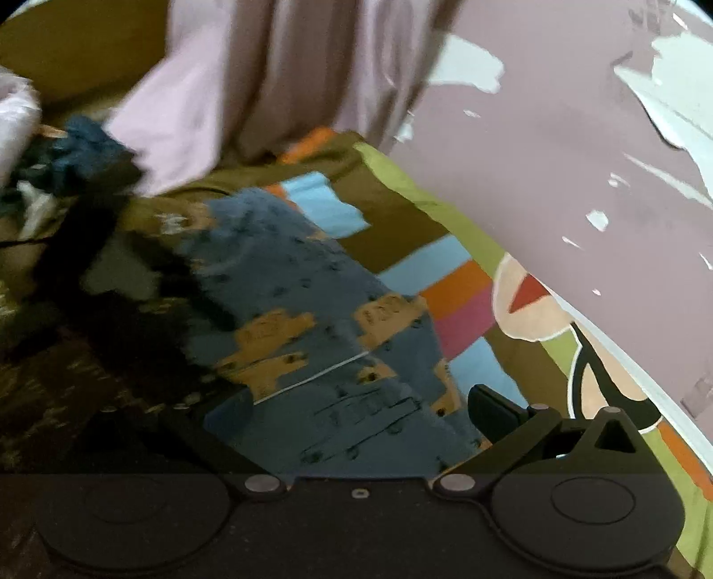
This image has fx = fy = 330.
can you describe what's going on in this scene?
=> a black gripper is over a messy surface where a dark blue-grey cloth with tan animal prints lies on a colourful striped cover. a pale fabric hangs down at the back, next to a mauve wall with peeling paint. the left side is dark and cluttered with blurry items.
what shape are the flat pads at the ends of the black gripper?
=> they're round, like discs.
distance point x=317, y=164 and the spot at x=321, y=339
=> Roughly 12.0 in.
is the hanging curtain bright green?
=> no, it's pale pink
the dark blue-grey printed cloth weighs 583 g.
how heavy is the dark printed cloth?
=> it weighs 583 g.
